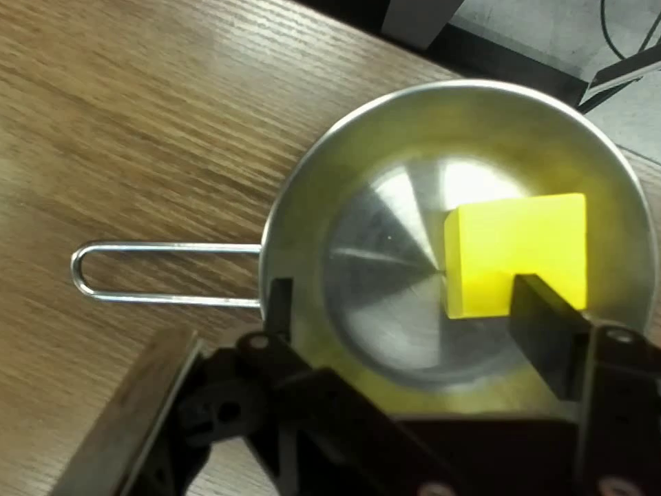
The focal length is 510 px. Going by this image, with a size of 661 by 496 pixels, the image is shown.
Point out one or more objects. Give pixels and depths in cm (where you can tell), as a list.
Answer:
- wire handle (173,300)
- block (518,234): 17.1 cm

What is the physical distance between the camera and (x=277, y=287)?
15.1cm

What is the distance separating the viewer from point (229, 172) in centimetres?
19.6

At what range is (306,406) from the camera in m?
0.09

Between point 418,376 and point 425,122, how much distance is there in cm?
9.9

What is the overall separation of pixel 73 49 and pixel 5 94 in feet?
0.11

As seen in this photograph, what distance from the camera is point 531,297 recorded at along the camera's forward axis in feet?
0.52

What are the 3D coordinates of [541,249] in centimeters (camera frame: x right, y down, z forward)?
(7.1, 0.1, 17.2)

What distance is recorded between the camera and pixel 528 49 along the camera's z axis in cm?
86.8

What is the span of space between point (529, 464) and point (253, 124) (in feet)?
0.49

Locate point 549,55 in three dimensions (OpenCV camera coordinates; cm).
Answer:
(37.1, -32.8, 86.9)

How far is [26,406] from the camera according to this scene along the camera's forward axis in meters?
0.21

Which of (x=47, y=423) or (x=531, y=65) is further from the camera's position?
(x=531, y=65)

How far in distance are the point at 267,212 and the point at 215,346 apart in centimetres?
5.9

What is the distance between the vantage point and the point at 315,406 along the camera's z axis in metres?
0.09

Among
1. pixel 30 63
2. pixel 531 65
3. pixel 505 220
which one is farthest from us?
pixel 531 65

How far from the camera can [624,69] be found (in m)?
0.35

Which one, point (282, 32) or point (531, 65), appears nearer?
point (282, 32)
